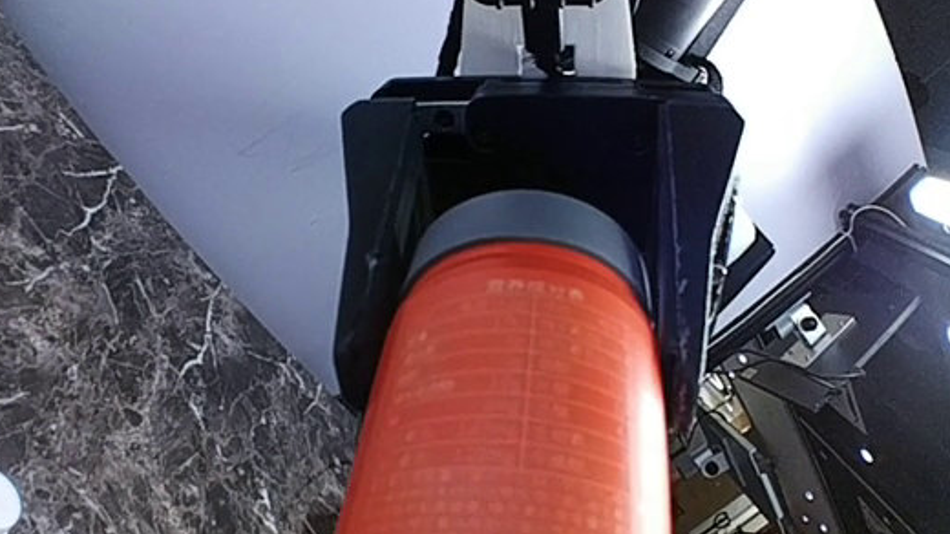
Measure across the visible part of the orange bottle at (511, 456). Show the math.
Physical size ≈ 4.5 cm
Edges: (357, 456), (665, 456)
Size in pixels = 665 − 357 = 308 px
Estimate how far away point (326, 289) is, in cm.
77.1
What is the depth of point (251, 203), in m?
0.718
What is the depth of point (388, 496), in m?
0.076
